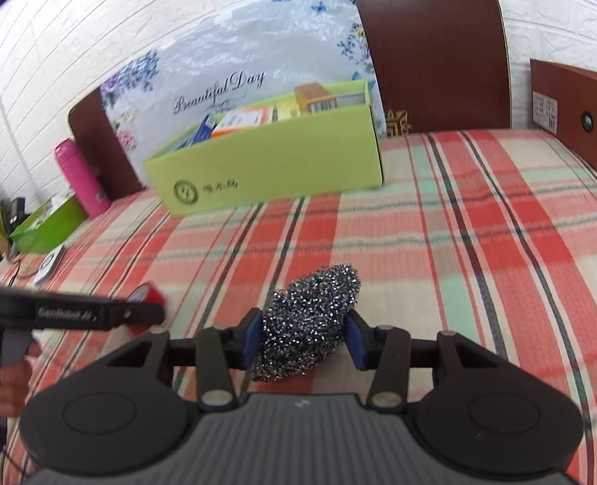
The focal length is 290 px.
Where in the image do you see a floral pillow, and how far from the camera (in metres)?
(206, 82), 0.387 metres

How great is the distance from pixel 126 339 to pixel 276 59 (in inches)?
15.45

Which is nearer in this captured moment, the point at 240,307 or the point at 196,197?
the point at 240,307

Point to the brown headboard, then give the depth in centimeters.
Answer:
[436, 59], 30.5 centimeters

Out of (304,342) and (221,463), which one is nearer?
(221,463)

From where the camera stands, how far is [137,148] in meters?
0.482

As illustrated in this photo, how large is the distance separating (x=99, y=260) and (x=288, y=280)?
307 mm

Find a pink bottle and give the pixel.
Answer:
(81, 175)

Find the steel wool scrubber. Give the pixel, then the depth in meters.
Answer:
(306, 327), 0.123 meters

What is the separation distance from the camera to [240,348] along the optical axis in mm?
93

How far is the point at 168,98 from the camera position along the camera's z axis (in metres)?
0.410

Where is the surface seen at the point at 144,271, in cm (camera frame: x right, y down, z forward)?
(-17.4, 3.2, 29.1)

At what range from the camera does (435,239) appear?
21.2 cm

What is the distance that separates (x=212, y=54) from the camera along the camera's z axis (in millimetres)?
355

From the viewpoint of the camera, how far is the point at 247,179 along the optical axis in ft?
1.001

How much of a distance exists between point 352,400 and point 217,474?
33mm

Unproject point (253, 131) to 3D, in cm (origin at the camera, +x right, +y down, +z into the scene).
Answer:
(-4.3, -10.7, 26.2)

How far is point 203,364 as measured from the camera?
0.070 m

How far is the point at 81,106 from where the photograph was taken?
443 mm

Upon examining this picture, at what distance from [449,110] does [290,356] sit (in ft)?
1.307
